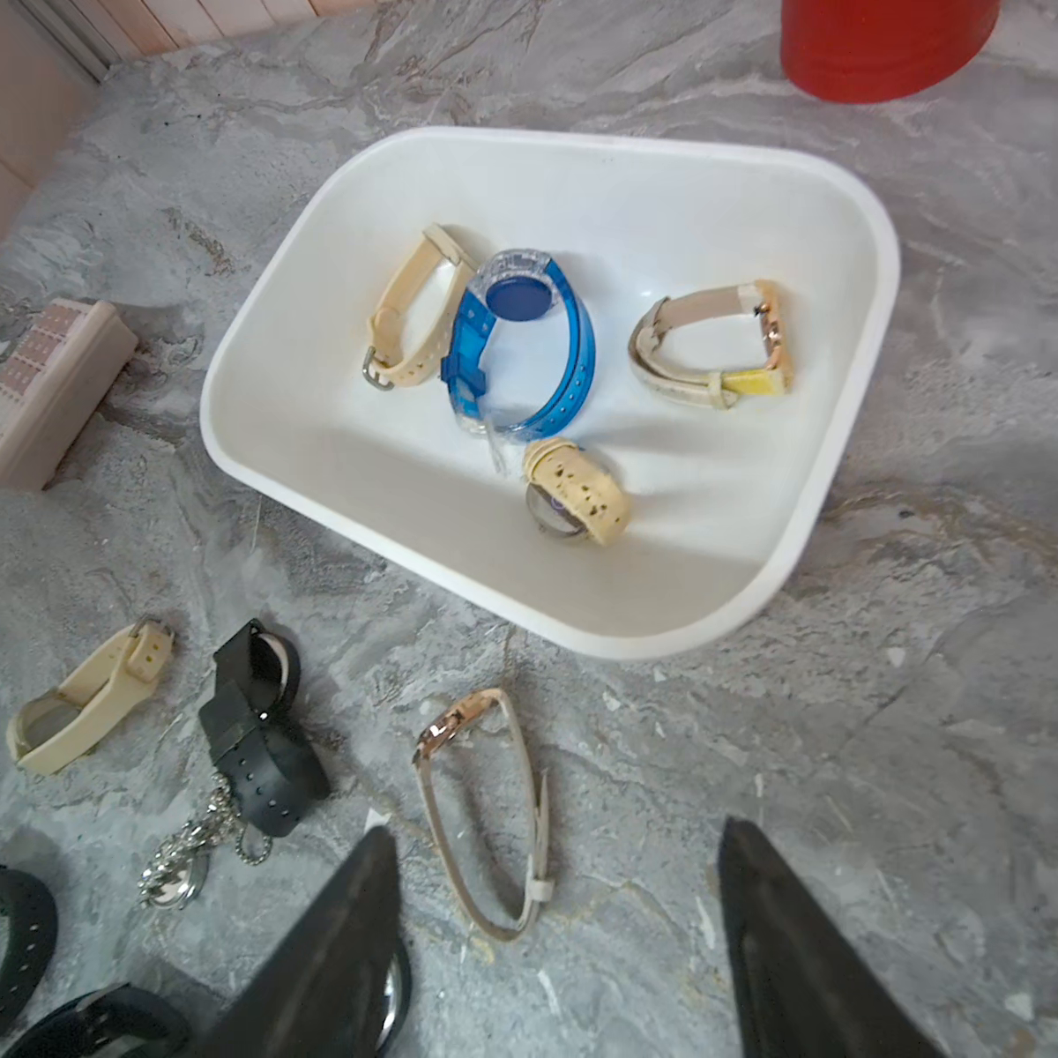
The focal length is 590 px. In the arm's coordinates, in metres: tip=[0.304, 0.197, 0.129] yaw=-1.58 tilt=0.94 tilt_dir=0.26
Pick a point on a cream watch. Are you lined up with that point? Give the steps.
Cream watch: pixel (121, 670)
Where the gripper would land if lowered straight down: (689, 837)
Error right in the image: about -0.253 m
Error up in the image: about 0.061 m
Image right, in the arm's axes = (cos(yaw), sin(yaw)) = (cos(-1.58), sin(-1.58)) = (-0.009, -1.000)
Image up, in the arm's axes = (-sin(yaw), cos(yaw)) = (1.000, -0.009)
Move = error right * image right + error up * image up = -0.253 * (-0.009, -1.000) + 0.061 * (1.000, -0.009) = (0.063, 0.252) m
New position = tip + move = (0.304, 0.197) + (0.063, 0.252) = (0.367, 0.449) m
Distance to move = sqrt(0.063^2 + 0.252^2) = 0.260 m
Lined up (within 0.02 m)? 0.260 >= 0.02, so no
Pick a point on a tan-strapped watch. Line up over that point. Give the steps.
Tan-strapped watch: pixel (539, 887)
Where the gripper would land if lowered straight down: (689, 837)
Error right in the image: about -0.049 m
Error up in the image: about -0.014 m
Image right, in the arm's axes = (cos(yaw), sin(yaw)) = (cos(-1.58), sin(-1.58)) = (-0.009, -1.000)
Image up, in the arm's axes = (-sin(yaw), cos(yaw)) = (1.000, -0.009)
Move = error right * image right + error up * image up = -0.049 * (-0.009, -1.000) + (-0.014) * (1.000, -0.009) = (-0.014, 0.049) m
New position = tip + move = (0.304, 0.197) + (-0.014, 0.049) = (0.290, 0.246) m
Distance to move = sqrt((-0.014)^2 + 0.049^2) = 0.051 m
Lined up before moving (within 0.02 m)? 0.051 >= 0.02, so no
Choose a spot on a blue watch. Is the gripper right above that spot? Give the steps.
Blue watch: pixel (521, 284)
Where the gripper would land if lowered straight down: (689, 837)
Error right in the image: about -0.051 m
Error up in the image: about 0.204 m
Image right, in the arm's axes = (cos(yaw), sin(yaw)) = (cos(-1.58), sin(-1.58)) = (-0.009, -1.000)
Image up, in the arm's axes = (-sin(yaw), cos(yaw)) = (1.000, -0.009)
Move = error right * image right + error up * image up = -0.051 * (-0.009, -1.000) + 0.204 * (1.000, -0.009) = (0.204, 0.049) m
New position = tip + move = (0.304, 0.197) + (0.204, 0.049) = (0.508, 0.246) m
Distance to move = sqrt(0.204^2 + 0.049^2) = 0.210 m
Lined up (within 0.02 m)? 0.210 >= 0.02, so no
